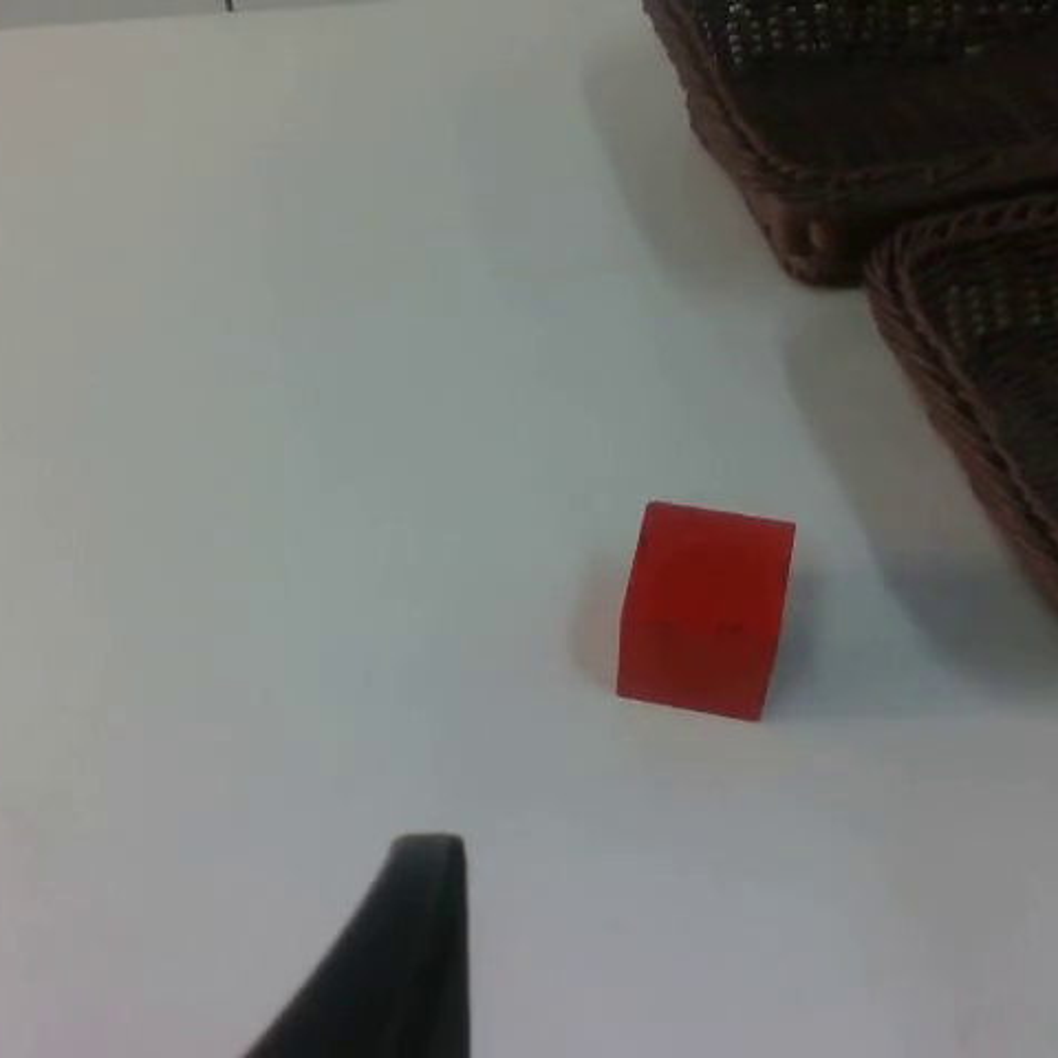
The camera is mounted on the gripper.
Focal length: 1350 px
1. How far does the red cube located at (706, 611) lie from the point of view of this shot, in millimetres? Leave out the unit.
420
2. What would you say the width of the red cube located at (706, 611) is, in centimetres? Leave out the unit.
4.9
